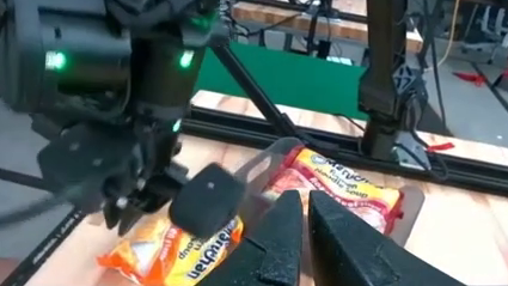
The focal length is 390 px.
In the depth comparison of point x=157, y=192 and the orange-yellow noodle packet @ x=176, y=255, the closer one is point x=157, y=192.
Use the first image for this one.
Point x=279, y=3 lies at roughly 1.643 m from the camera.
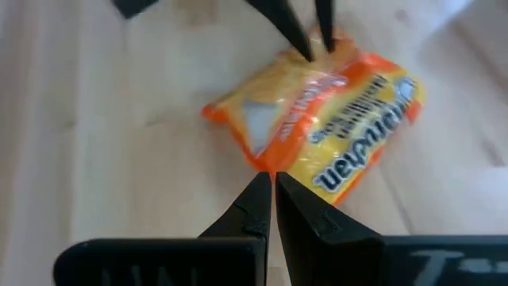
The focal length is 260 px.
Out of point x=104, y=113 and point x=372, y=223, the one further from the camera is point x=104, y=113.
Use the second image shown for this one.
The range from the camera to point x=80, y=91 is 0.218 m.
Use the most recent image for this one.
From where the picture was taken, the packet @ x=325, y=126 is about 0.155 m away.
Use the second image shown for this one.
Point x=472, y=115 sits 0.191 m from the camera.
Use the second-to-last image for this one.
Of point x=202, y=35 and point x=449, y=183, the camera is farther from point x=449, y=183.
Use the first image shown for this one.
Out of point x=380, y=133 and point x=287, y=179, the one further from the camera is point x=380, y=133.
